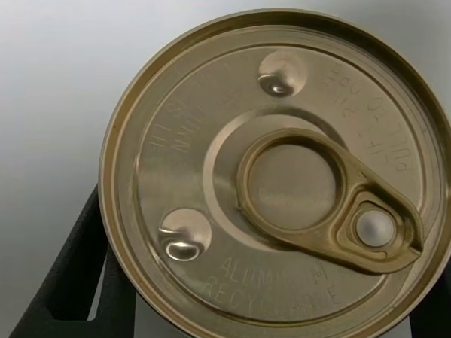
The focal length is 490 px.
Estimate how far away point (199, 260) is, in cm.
9.0
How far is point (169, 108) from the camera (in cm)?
9.6
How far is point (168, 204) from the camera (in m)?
0.092
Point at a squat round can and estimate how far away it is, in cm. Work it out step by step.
Location: (279, 186)
Edge pixels: (145, 67), (416, 304)
Apparent span = √((416 - 145)² + (304 - 67)²) = 360 px
True span ≈ 6.7 cm
Distance = focal length × true span / apparent span = 490 × 6.7 / 360 = 9.1 cm
